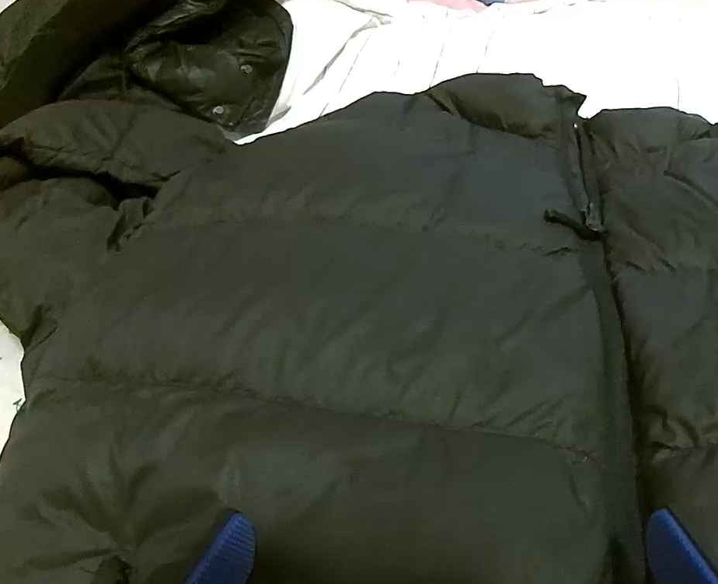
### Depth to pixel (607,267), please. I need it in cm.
20.6 centimeters

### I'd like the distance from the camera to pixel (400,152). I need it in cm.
26.4 centimeters

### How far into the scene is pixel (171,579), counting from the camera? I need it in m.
0.076 meters

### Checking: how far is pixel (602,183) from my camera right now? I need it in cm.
26.0 centimeters

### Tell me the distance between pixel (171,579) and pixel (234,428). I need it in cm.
6.2 centimeters

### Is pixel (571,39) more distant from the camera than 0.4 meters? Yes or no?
Yes

